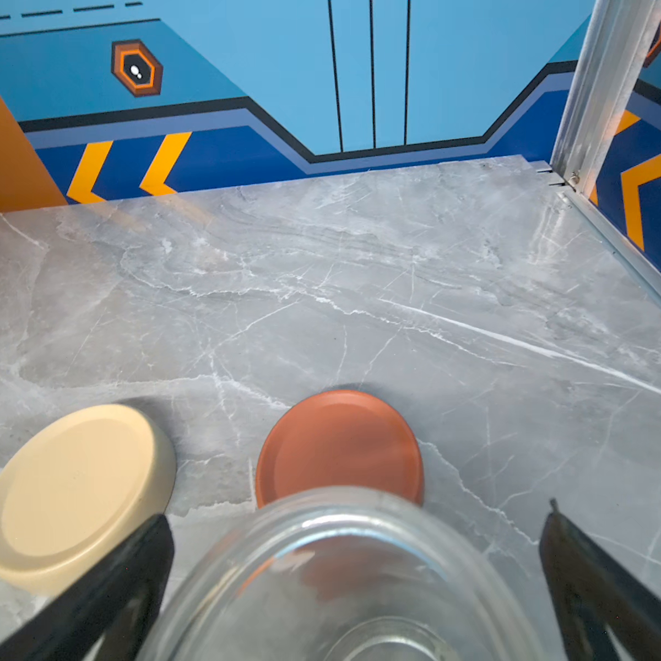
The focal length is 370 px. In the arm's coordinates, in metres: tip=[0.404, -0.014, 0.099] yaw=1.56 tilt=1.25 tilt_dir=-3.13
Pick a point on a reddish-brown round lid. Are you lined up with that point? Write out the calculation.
Reddish-brown round lid: pixel (343, 439)
Going straight down, the gripper lands at: (371, 608)
Offset right in the image ≈ -0.013 m
Offset up in the image ≈ 0.065 m
Image right, in the arm's axes = (cos(yaw), sin(yaw)) = (cos(1.56), sin(1.56)) = (0.011, 1.000)
Image up, in the arm's axes = (-sin(yaw), cos(yaw)) = (-1.000, 0.011)
Move = offset right × image right + offset up × image up = -0.013 × (0.011, 1.000) + 0.065 × (-1.000, 0.011) = (-0.065, -0.012) m
Target = tip + move = (0.404, -0.014) + (-0.065, -0.012) = (0.339, -0.026) m
Length of the move = √((-0.065)² + (-0.012)²) = 0.066 m
Lined up (within 0.02 m)? 0.066 ≥ 0.02, so no
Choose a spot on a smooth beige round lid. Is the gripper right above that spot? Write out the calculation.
Smooth beige round lid: pixel (86, 480)
Going straight down, the gripper lands at: (371, 608)
Offset right in the image ≈ -0.141 m
Offset up in the image ≈ 0.046 m
Image right, in the arm's axes = (cos(yaw), sin(yaw)) = (cos(1.56), sin(1.56)) = (0.011, 1.000)
Image up, in the arm's axes = (-sin(yaw), cos(yaw)) = (-1.000, 0.011)
Move = offset right × image right + offset up × image up = -0.141 × (0.011, 1.000) + 0.046 × (-1.000, 0.011) = (-0.048, -0.140) m
Target = tip + move = (0.404, -0.014) + (-0.048, -0.140) = (0.356, -0.154) m
Length of the move = √((-0.048)² + (-0.140)²) = 0.148 m
Lined up (within 0.02 m)? 0.148 ≥ 0.02, so no
